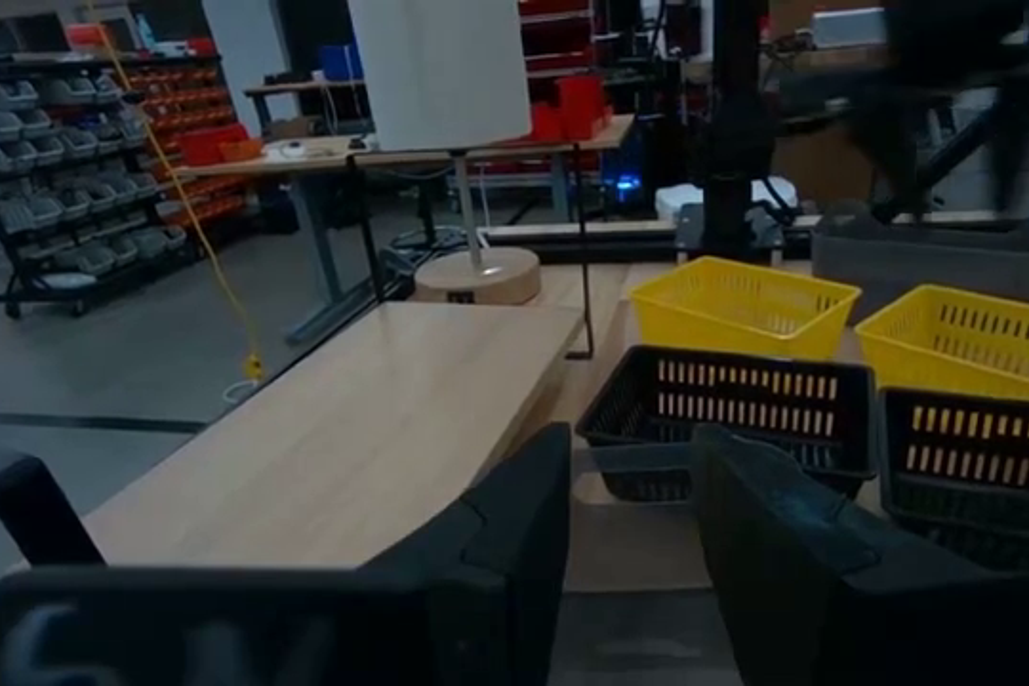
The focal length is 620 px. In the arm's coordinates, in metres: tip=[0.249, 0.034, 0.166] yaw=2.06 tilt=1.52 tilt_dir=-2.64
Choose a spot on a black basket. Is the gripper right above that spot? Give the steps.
Black basket: pixel (791, 403)
Going straight down, the gripper lands: below the picture
Offset right in the picture: about 0.111 m
Offset up in the picture: about 0.265 m
Picture right, in the arm's axes = (cos(yaw), sin(yaw)) = (cos(2.06), sin(2.06)) = (-0.470, 0.883)
Picture up, in the arm's axes = (-sin(yaw), cos(yaw)) = (-0.883, -0.470)
Move = offset right * picture right + offset up * picture up = 0.111 * (-0.470, 0.883) + 0.265 * (-0.883, -0.470) = (-0.286, -0.027) m
Goal = tip + move = (0.249, 0.034) + (-0.286, -0.027) = (-0.037, 0.007) m
Length of the move = sqrt((-0.286)^2 + (-0.027)^2) = 0.287 m
Lined up (within 0.02 m)? 0.287 >= 0.02, so no
